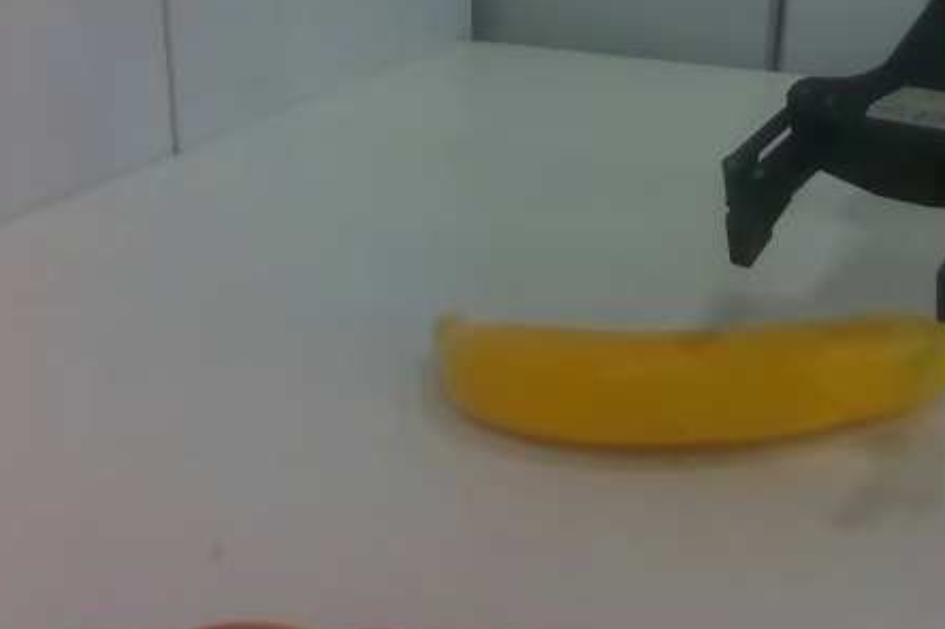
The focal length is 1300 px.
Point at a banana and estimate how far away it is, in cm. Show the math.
Location: (692, 380)
Edge pixels: (700, 331), (700, 448)
Size in pixels = 448 − 331 = 117 px
Actual size ≈ 4.1 cm
Depth = focal length × actual size ÷ size in pixels = 1300 × 4.1 ÷ 117 = 45.6 cm
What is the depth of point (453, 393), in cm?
46.7
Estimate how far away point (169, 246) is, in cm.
62.7
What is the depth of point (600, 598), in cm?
36.2
